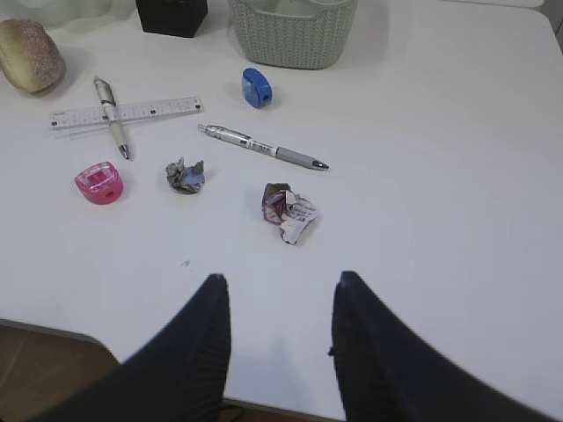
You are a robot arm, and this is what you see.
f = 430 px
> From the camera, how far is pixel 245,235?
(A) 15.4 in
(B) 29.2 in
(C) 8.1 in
A
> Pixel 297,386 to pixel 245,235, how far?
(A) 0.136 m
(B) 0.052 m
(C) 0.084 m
A
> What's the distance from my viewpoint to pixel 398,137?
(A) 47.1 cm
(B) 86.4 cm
A
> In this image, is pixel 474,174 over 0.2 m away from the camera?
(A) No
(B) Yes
B
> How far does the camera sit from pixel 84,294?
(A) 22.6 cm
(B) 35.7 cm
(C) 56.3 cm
B
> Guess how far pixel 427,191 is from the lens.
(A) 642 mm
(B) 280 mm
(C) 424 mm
C
